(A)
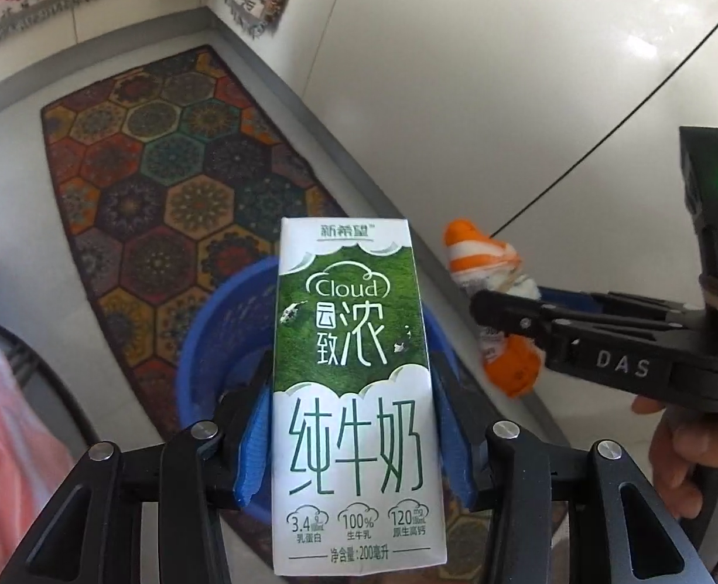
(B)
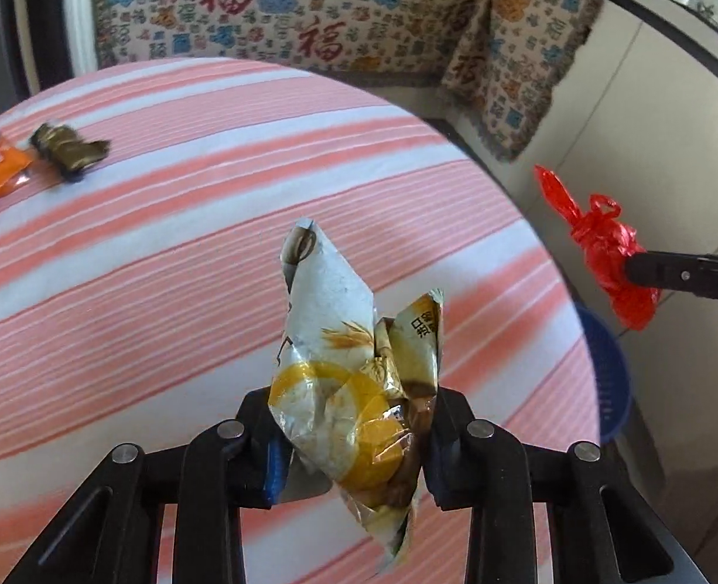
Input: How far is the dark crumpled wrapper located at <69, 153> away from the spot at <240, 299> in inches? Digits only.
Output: 6.9
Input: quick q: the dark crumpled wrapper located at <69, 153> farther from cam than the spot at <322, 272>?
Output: yes
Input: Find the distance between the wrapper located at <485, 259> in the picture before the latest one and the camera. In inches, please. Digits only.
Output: 7.0
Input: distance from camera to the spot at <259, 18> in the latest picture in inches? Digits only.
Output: 22.9
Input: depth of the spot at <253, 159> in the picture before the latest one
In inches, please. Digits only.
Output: 24.1
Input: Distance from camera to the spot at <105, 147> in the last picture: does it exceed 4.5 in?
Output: yes
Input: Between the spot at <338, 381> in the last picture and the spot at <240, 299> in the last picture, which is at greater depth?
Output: spot at <240, 299> in the last picture
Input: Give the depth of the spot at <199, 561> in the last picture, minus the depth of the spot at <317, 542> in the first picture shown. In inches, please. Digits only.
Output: -1.3
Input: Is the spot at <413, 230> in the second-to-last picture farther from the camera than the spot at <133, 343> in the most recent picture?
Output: yes
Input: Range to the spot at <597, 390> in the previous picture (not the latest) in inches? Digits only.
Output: 16.2
